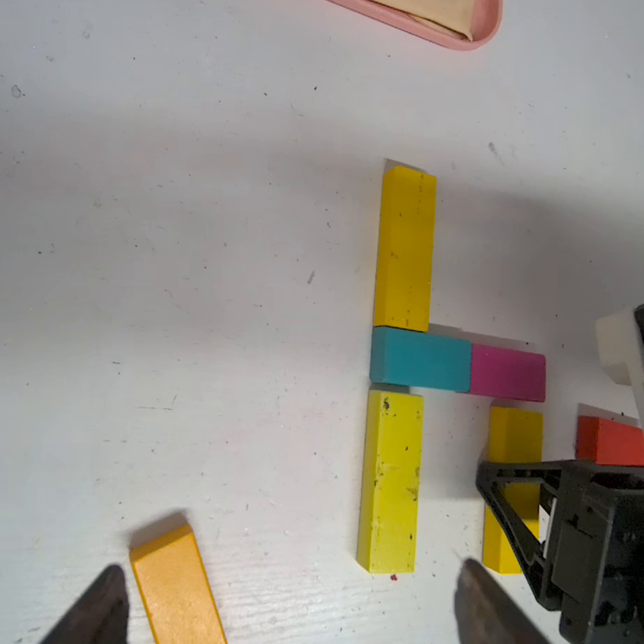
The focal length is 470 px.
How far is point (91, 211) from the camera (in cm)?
22.8
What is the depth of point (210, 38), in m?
0.258
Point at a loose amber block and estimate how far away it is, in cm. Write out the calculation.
Location: (181, 615)
Edge pixels: (149, 620), (213, 600)
Apparent span = sqrt((213 - 149)^2 + (620 - 600)^2) = 67 px
Physical span: about 2.8 cm
Depth = focal length * physical span / apparent span = 470 * 2.8 / 67 = 19.6 cm
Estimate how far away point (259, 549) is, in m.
0.239
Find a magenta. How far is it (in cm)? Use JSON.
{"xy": [507, 375], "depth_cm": 28.7}
